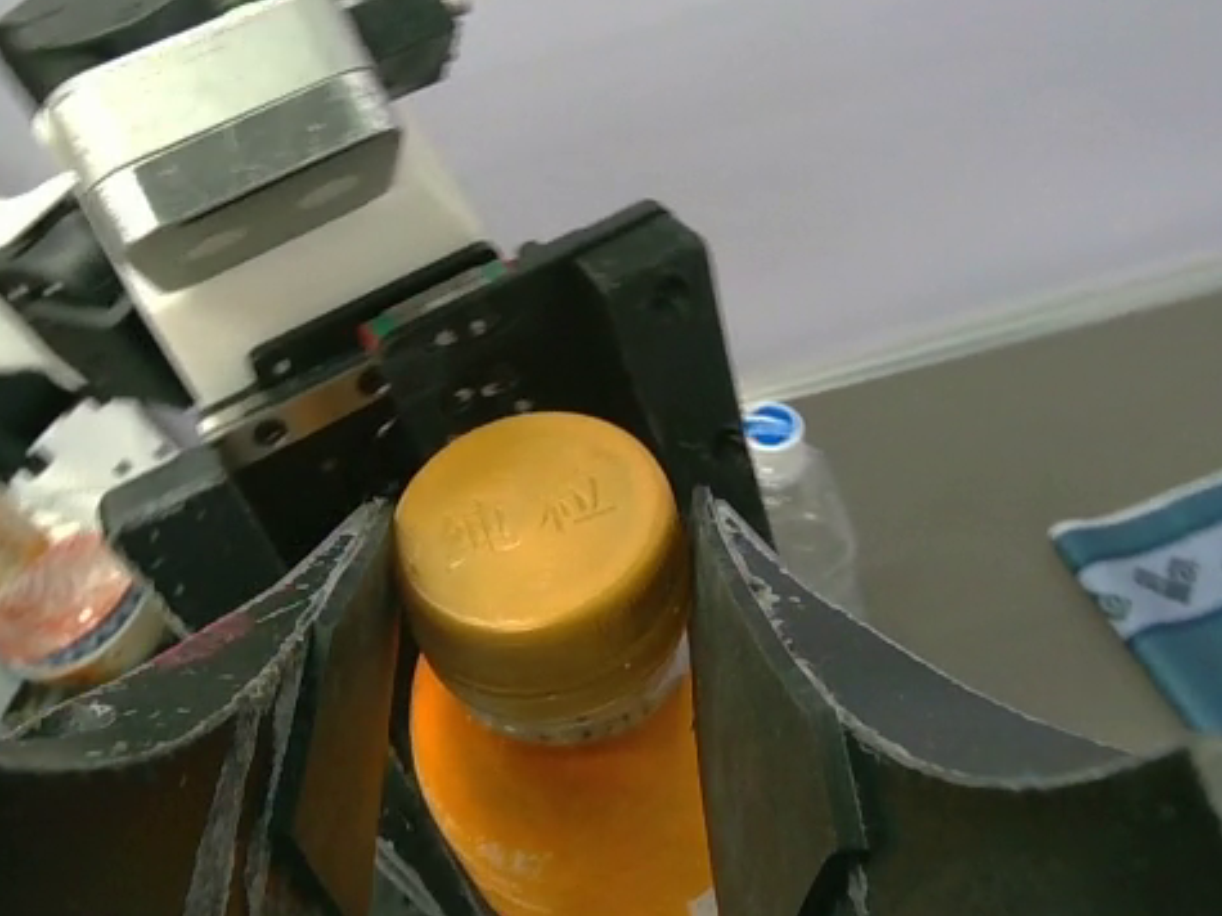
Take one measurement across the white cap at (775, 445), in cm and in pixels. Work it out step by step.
Physical span ≈ 3.9 cm
Opposite edges: (772, 401), (778, 481)
Span in the image = √((778 - 772)² + (481 - 401)²) = 80 px
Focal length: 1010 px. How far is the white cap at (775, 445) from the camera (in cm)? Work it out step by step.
Distance from the camera = focal length · physical span / span in the image = 1010 · 3.9 / 80 = 49.2 cm
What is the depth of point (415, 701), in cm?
16.2
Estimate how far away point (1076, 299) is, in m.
0.774
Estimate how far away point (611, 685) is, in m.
0.127
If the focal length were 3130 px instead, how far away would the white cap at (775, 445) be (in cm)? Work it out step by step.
Distance from the camera = focal length · physical span / span in the image = 3130 · 3.9 / 80 = 152.6 cm
